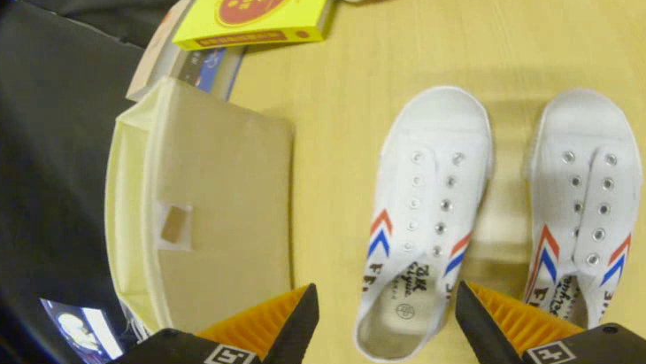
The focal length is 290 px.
Give me the depth of the tan cardboard storage box at (216, 202).
Roughly 9.4 inches
Give me the depth of the point at (195, 270).
Roughly 8.3 inches
Give me the depth of the red oval label at (260, 4).
Roughly 12.6 inches
Give me the depth of the point at (404, 97).
Roughly 10.3 inches
Give me the depth of the point at (251, 120).
Roughly 10.8 inches
Give me the depth of the point at (580, 81).
Roughly 6.1 inches
Measure how far the point at (580, 81) and the red oval label at (260, 4) are from each other.
Roughly 15.9 inches
Estimate depth: the point at (255, 222).
Roughly 10.8 inches
